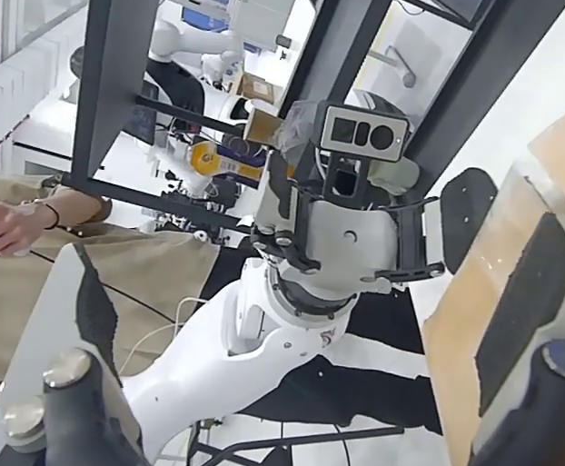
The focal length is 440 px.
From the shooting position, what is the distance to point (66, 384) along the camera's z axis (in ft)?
0.260

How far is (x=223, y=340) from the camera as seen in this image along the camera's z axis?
0.404 metres

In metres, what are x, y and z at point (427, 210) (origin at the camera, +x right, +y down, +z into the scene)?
(0.082, -0.009, 0.249)

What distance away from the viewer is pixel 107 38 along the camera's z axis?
1.769 ft

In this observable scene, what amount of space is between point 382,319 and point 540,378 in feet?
3.124

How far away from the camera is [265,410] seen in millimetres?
877

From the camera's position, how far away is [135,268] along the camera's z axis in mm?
875

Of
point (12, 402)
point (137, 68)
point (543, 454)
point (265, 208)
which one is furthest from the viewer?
point (137, 68)

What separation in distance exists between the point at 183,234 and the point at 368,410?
21.46 inches

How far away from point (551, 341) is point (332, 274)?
0.192 meters

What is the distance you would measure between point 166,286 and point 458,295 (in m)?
0.731

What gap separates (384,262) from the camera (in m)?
0.252

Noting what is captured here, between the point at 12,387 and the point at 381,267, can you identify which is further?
the point at 381,267

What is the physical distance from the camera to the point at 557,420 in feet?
0.208

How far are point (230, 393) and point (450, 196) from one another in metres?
0.283

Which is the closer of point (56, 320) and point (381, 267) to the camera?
point (56, 320)

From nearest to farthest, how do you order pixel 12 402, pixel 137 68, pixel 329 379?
1. pixel 12 402
2. pixel 137 68
3. pixel 329 379

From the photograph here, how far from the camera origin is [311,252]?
0.253 meters

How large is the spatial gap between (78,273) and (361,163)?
236 millimetres

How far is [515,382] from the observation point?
7.2 centimetres

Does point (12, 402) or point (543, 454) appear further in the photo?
point (12, 402)

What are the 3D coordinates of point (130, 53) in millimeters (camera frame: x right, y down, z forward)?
(-231, -260, 655)

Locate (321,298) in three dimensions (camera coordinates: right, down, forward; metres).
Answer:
(0.026, 0.051, 0.314)
